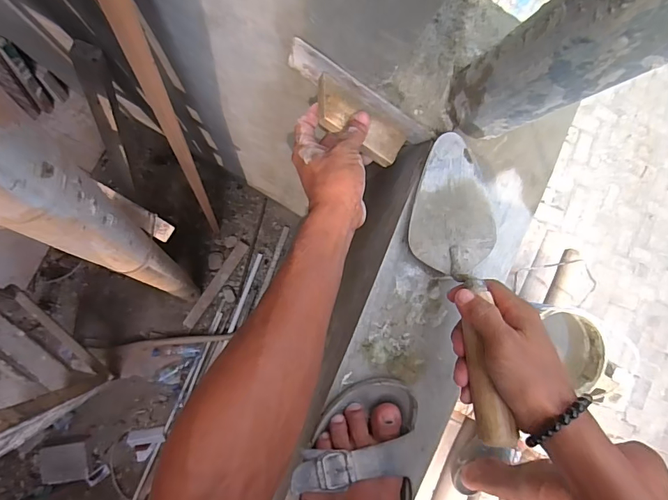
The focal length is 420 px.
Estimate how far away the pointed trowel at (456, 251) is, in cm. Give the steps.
Opposite edges: (452, 131), (485, 448)
Actual size ~ 29.0 cm
Size in pixels = sqrt((485 - 452)**2 + (448 - 131)**2) = 319 px
Distance from the camera = focal length * actual size / size in pixels = 420 * 29.0 / 319 = 38.2 cm
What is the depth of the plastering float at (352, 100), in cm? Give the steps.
Opposite edges: (292, 42), (430, 139)
Actual size ~ 16.9 cm
Size in pixels = sqrt((430 - 292)**2 + (139 - 42)**2) = 169 px
Distance from the camera = focal length * actual size / size in pixels = 420 * 16.9 / 169 = 42.0 cm
